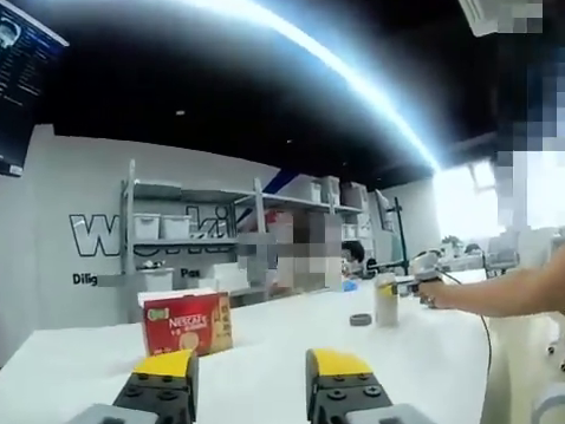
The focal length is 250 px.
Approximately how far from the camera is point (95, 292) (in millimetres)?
1960

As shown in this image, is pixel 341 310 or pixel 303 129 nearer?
pixel 341 310

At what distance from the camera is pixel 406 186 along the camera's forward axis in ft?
17.228

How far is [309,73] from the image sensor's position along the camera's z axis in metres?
2.307

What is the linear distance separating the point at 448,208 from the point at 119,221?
5.672m

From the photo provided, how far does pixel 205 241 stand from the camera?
97.08 inches

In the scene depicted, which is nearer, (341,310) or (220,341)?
(220,341)

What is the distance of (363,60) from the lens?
208.9 cm

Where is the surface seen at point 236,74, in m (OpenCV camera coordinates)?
(-0.414, -1.366, 2.169)

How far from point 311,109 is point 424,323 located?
279.5 cm

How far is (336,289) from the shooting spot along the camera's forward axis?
159.6cm

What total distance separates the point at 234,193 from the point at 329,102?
63.15 inches

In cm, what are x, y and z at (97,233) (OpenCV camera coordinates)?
(-196.3, 17.8, 211.9)

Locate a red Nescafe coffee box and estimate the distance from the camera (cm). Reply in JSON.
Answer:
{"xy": [188, 321], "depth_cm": 55.6}

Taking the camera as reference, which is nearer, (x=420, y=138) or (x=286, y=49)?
(x=286, y=49)

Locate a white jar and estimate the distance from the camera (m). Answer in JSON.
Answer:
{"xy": [388, 301], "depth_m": 0.685}

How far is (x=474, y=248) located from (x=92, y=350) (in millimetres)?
4444

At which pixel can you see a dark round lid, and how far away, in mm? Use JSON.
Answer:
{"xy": [358, 319], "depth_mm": 755}

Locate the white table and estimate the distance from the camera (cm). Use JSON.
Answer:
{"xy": [268, 366], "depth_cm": 48.9}

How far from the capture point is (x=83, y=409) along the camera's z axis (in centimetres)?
21.2

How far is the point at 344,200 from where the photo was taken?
500.4 cm
